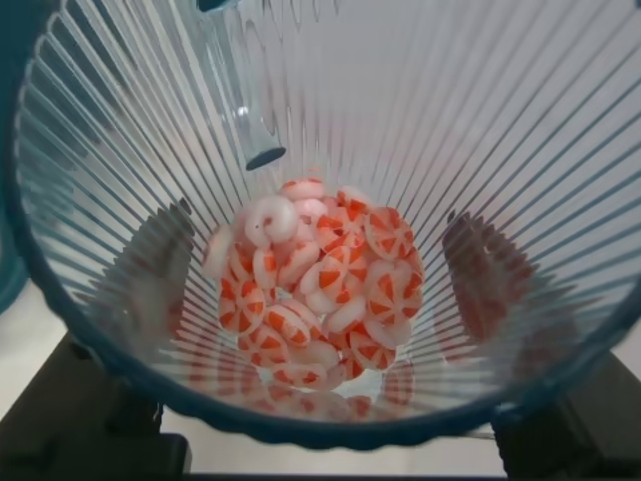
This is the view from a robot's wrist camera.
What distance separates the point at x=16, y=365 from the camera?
around 19.5 cm
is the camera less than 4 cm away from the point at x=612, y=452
nope
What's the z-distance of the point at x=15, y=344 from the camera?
around 19.6 cm
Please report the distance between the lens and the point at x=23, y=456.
around 5.9 cm
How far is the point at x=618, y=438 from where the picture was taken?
around 7.0 cm
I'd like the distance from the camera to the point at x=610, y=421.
around 7.2 cm
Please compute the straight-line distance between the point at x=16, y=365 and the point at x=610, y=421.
around 23.1 cm
